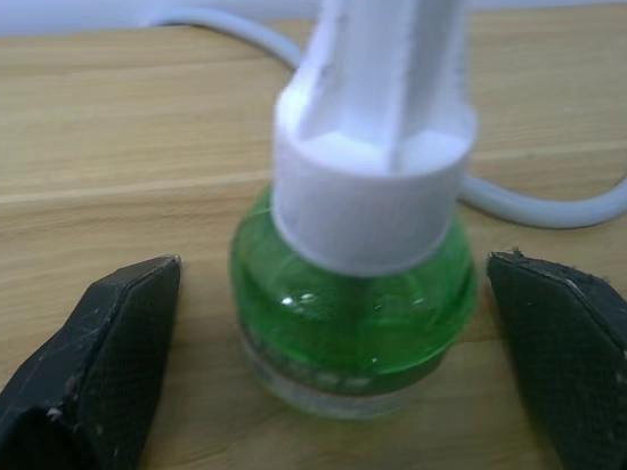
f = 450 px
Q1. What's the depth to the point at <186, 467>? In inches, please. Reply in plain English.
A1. From where the picture was taken, the point at <186, 467> is about 3.3 inches away.

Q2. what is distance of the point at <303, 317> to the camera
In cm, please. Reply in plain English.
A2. The point at <303, 317> is at a depth of 6.9 centimeters.

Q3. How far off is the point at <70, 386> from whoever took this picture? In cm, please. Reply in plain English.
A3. The distance between the lens and the point at <70, 386> is 5.6 centimeters.

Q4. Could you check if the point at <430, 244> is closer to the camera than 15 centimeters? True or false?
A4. True.

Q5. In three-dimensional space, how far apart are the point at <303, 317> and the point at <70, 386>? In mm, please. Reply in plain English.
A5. The estimated distance from the point at <70, 386> to the point at <303, 317> is 33 millimeters.

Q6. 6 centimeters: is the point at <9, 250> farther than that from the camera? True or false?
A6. True.

